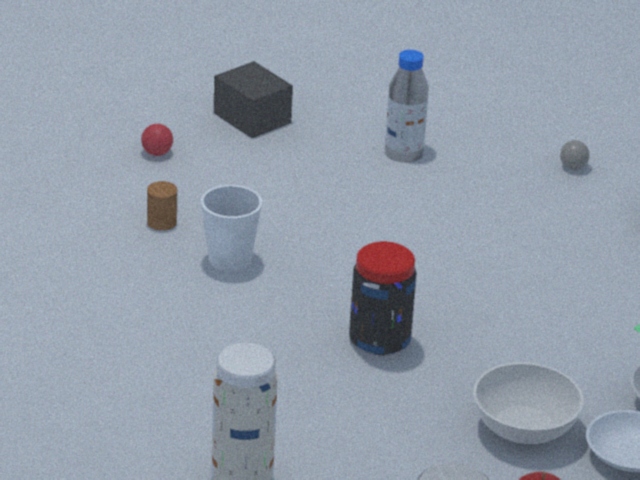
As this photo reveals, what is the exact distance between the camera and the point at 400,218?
2.677 metres

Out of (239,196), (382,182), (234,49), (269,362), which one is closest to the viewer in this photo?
(269,362)

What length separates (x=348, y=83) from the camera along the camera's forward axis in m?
2.941

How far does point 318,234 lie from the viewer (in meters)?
2.641

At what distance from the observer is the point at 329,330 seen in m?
2.482

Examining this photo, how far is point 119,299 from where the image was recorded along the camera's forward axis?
8.246 ft

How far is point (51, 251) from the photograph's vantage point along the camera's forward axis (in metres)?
2.586

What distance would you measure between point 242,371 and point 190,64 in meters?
0.879

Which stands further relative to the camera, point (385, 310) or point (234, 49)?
point (234, 49)

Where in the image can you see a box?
(253,99)

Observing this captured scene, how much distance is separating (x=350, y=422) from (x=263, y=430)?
0.171m

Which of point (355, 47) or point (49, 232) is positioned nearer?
point (49, 232)

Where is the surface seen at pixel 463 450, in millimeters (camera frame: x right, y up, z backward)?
(147, -216, -2318)

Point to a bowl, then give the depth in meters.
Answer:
(527, 402), 2.379 meters

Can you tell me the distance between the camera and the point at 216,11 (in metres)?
3.090

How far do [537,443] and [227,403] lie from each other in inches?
13.53

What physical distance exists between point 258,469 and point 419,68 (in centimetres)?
68.6

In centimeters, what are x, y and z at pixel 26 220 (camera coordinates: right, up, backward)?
(-34.3, 2.3, -263.7)

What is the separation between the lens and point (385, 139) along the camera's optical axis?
9.149ft
